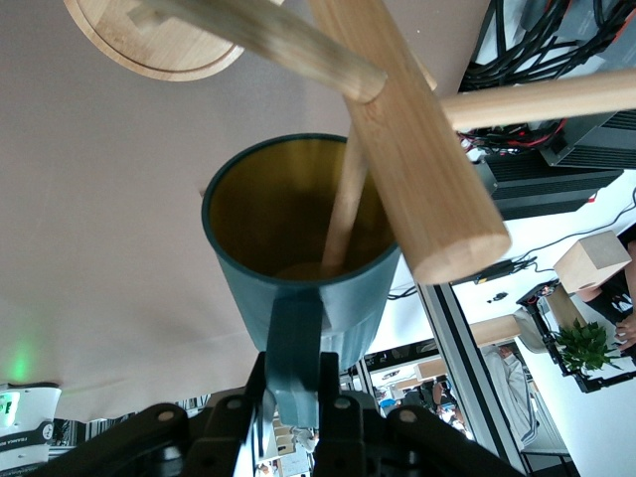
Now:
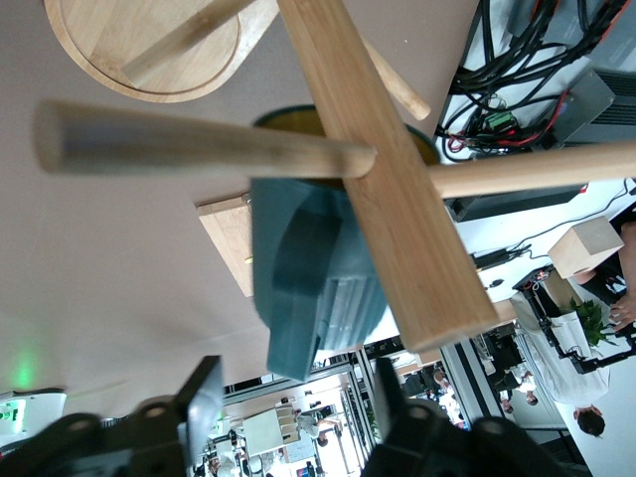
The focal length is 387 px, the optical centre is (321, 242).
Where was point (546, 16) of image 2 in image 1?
[560, 8]
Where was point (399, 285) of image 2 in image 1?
[407, 202]
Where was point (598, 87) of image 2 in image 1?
hidden
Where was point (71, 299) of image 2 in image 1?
[71, 287]
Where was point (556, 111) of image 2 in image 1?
hidden
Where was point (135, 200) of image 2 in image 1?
[140, 184]
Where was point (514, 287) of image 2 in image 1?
[518, 302]
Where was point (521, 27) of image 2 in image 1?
[534, 21]
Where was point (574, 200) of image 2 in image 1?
[582, 209]
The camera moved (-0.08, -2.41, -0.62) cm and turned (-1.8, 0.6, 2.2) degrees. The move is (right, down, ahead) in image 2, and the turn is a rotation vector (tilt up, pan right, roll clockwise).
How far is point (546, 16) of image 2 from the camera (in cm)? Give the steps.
Same point in image 1: (560, 8)
Lens distortion: small
With the camera's turn undone = (560, 8) rotated by (1.8, -0.6, -2.2) degrees = (550, -17)
Disparity in y = -17 − 16 = -33 px
Pixels from centre = -17 − 242 = -259 px
Depth = (focal length × move down − pixels from centre × move ahead) / disparity = (387 × (-2.41) − (-259) × (-0.62)) / (-33) = (-932.67 − 160.58) / (-33) = -1093.25 / (-33) = 33.1 cm
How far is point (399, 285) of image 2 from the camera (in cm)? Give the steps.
Same point in image 1: (407, 202)
Lens distortion: small
With the camera's turn undone = (407, 202) rotated by (1.8, -0.6, -2.2) degrees = (401, 187)
Disparity in y = 187 − 285 = -98 px
Pixels from centre = 187 − 242 = -55 px
Depth = (focal length × move down − pixels from centre × move ahead) / disparity = (387 × (-2.41) − (-55) × (-0.62)) / (-98) = (-932.67 − 34.1) / (-98) = -966.77 / (-98) = 9.9 cm
